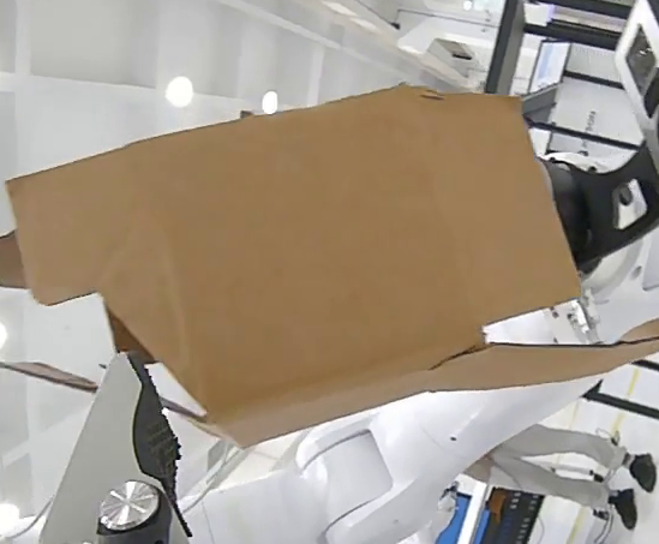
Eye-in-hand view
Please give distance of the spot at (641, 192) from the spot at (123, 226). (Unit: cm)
The distance is about 20.1 cm.
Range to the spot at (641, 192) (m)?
0.234 m or so.
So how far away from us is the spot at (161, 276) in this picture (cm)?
16.7 cm, roughly.
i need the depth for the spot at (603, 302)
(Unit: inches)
Looks like 11.4 in.
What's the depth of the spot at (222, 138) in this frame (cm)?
It's about 17.3 cm away.
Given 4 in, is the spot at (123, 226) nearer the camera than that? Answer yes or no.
No.
